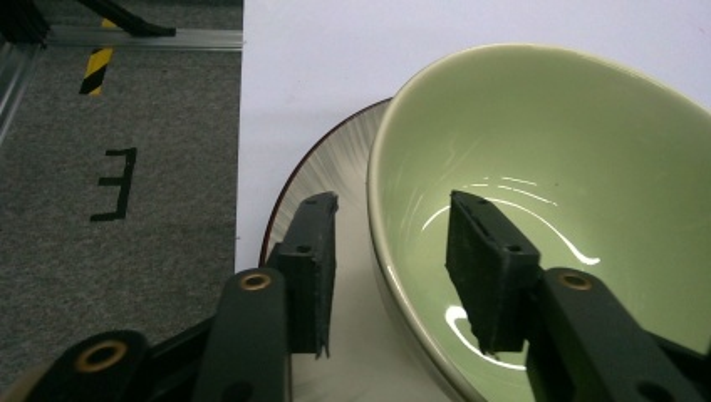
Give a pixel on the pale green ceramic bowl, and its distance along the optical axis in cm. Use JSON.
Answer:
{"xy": [545, 193], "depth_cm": 14.7}

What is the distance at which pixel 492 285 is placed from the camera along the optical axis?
0.073 meters

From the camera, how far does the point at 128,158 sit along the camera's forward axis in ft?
3.003

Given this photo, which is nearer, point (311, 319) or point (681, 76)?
point (311, 319)

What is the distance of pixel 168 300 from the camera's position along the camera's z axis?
761 mm

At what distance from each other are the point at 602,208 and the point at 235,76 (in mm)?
1131

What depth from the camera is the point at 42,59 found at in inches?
40.92

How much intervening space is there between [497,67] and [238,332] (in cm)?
11.6

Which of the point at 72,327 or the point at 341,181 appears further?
the point at 72,327

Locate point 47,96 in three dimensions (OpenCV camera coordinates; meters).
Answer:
(-0.835, -0.285, 0.979)

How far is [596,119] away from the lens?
0.134 meters

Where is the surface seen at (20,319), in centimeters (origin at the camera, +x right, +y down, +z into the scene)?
(-65.8, 23.2, 71.0)

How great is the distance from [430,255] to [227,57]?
3.876ft

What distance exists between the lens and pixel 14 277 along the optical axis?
747mm

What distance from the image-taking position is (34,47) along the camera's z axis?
105.9 cm

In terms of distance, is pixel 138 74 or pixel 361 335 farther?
pixel 138 74

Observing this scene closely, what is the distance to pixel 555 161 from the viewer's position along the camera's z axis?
0.464 ft

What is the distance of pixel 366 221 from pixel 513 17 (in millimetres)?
208
